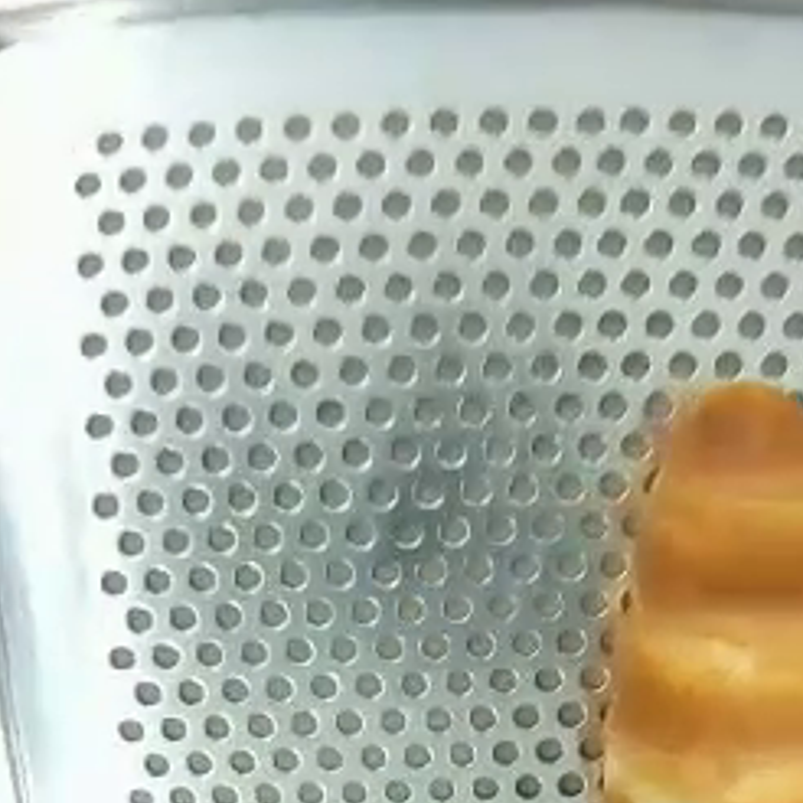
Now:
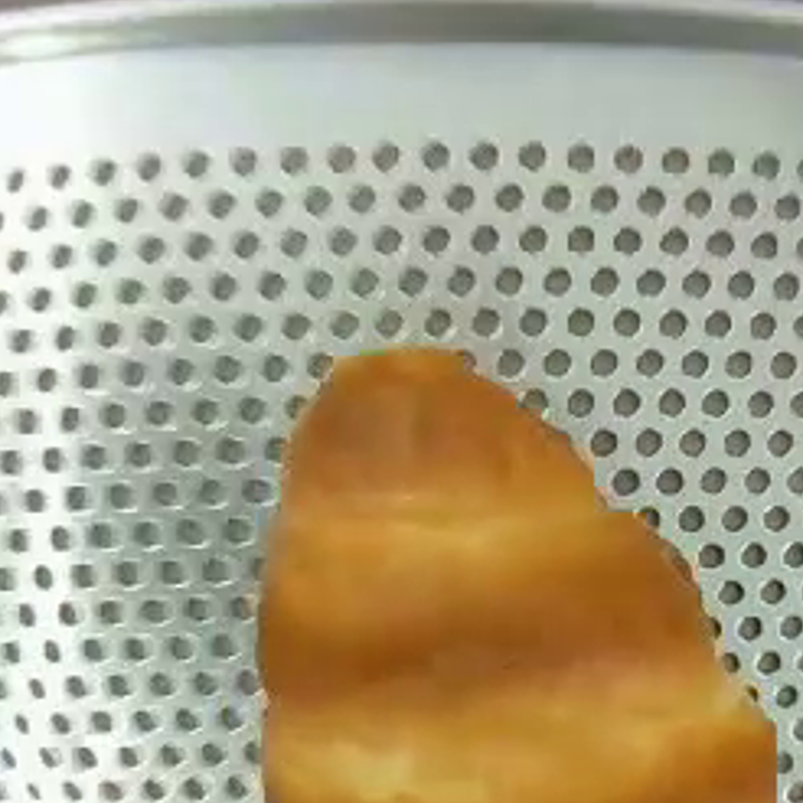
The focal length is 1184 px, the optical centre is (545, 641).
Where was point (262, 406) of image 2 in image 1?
[504, 363]
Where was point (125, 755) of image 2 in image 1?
[345, 723]
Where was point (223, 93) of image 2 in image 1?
[468, 48]
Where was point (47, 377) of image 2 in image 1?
[277, 330]
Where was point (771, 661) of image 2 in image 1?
out of view
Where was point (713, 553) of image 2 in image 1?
out of view
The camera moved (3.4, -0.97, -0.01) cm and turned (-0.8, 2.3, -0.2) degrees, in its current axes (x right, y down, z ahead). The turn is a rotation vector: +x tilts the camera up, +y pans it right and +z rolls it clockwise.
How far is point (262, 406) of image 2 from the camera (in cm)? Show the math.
In image 1: (504, 363)
Lens distortion: too large to triangulate
Depth by eye ≈ 19.7 cm
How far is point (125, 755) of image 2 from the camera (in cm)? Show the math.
In image 1: (345, 723)
Lens distortion: too large to triangulate
Depth by eye ≈ 21.3 cm
